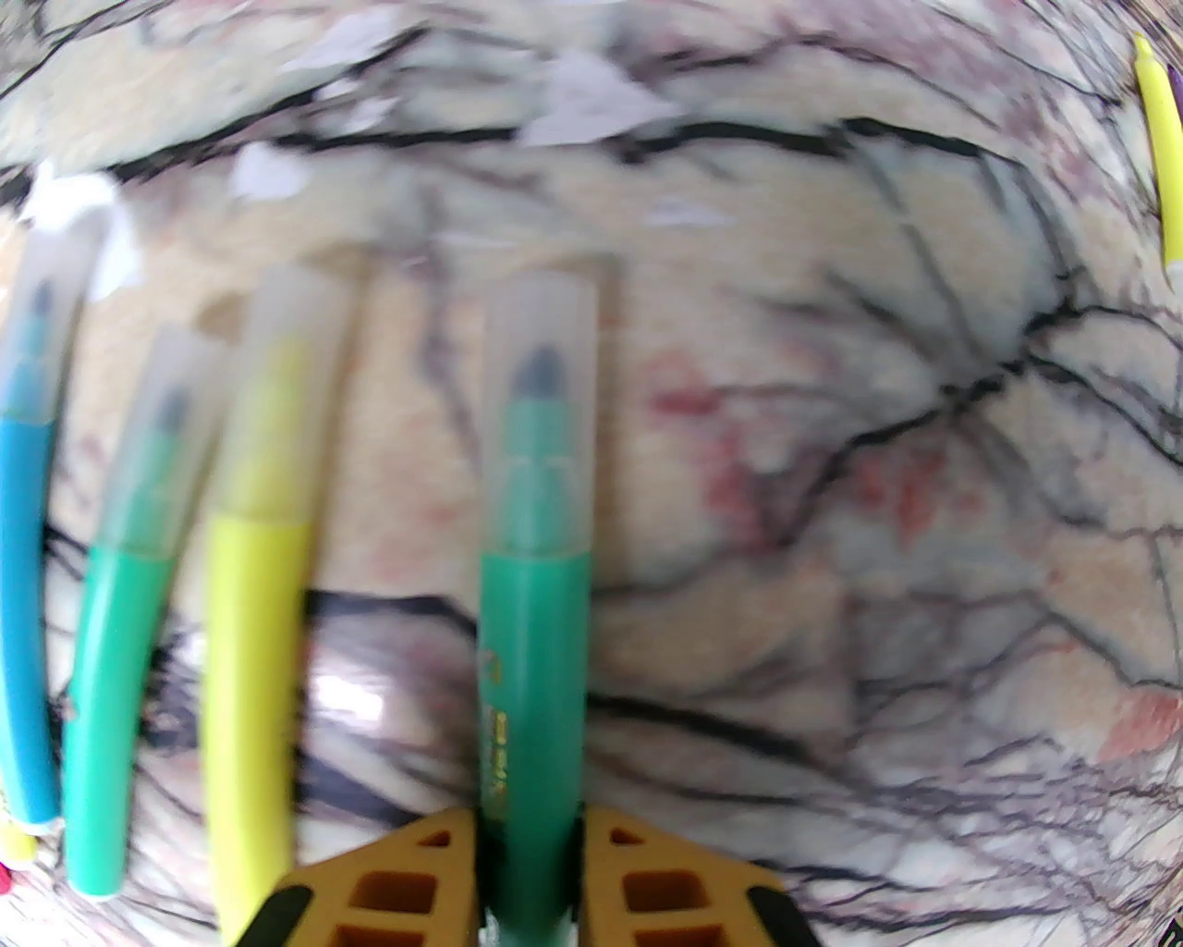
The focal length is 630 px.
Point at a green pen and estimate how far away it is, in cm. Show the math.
Position in the image: (540, 326)
Edge pixels: (481, 607), (588, 609)
Size in pixels = √((588 - 481)² + (609 - 607)²) = 107 px
Actual size ≈ 1.4 cm
Distance from the camera = focal length × actual size / size in pixels = 630 × 1.4 / 107 = 8.2 cm
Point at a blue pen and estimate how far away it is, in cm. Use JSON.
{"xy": [51, 284], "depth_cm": 8.8}
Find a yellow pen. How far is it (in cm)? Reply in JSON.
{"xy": [269, 459], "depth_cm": 8.6}
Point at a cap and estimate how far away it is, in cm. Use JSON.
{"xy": [170, 429], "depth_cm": 9.1}
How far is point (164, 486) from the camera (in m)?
0.090
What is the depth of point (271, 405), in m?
0.089
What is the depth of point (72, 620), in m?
0.095
